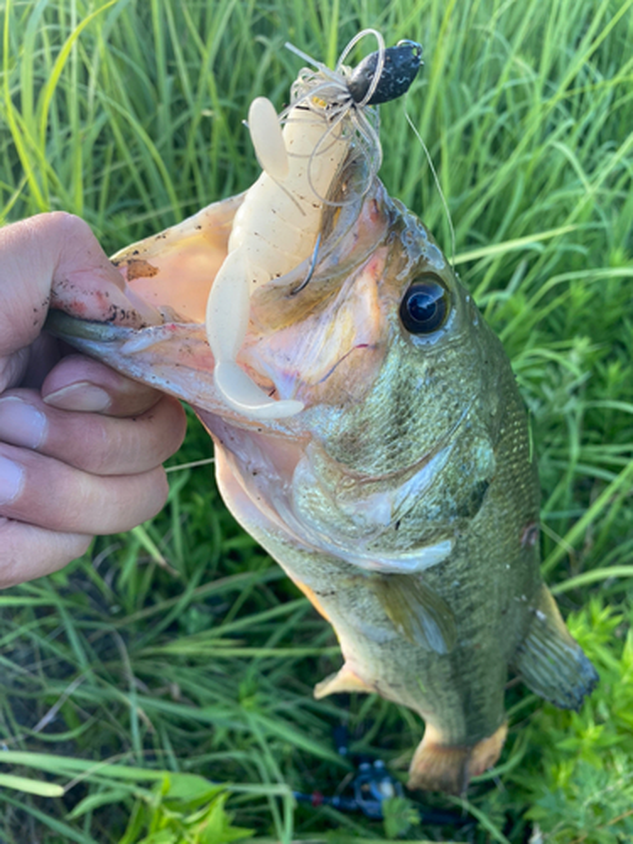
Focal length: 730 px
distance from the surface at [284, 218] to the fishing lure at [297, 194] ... 0.7 centimeters.
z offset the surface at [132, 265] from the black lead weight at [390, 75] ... 3.9 centimeters.
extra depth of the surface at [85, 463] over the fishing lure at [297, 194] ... 3.5 centimeters.
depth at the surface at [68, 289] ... 19.7 centimeters.
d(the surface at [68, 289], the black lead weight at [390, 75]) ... 10.0 centimeters.
